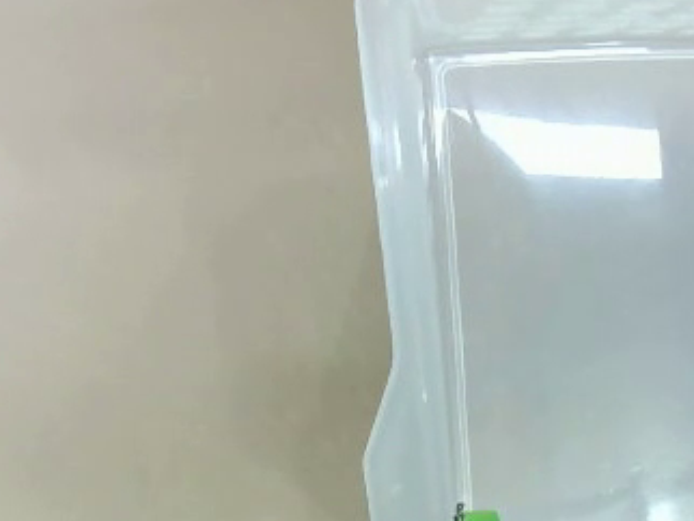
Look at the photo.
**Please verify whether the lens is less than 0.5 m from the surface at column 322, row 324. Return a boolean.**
true

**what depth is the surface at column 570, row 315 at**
roughly 0.197 m

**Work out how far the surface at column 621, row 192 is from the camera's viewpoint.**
roughly 0.187 m

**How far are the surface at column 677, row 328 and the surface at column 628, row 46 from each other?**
roughly 0.076 m

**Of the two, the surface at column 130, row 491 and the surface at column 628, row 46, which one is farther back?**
the surface at column 130, row 491

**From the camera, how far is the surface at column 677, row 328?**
roughly 0.195 m

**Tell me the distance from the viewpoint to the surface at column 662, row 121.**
roughly 0.181 m

